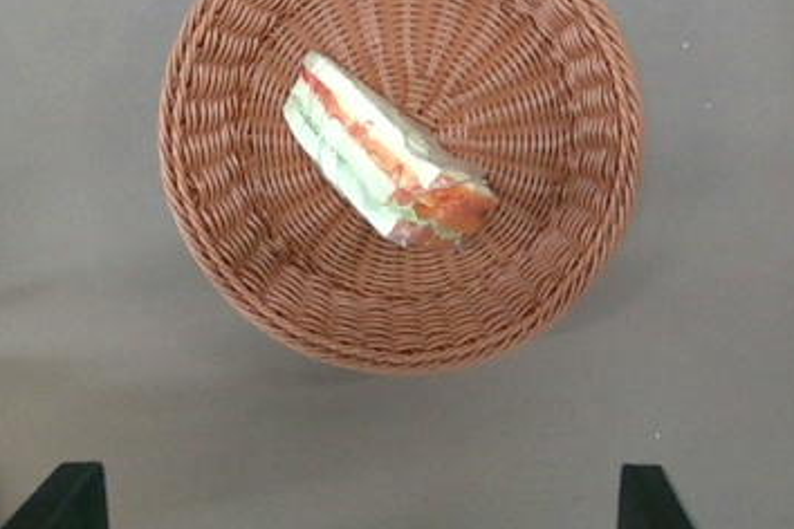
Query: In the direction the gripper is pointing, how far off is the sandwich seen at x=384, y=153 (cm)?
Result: 31.9
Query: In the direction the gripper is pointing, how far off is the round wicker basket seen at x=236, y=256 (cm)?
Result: 38.9
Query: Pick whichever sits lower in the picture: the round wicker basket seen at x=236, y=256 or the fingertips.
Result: the fingertips
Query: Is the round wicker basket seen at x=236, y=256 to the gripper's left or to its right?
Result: left
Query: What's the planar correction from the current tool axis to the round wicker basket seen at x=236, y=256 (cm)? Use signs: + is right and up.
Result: [-11.2, -4.9]
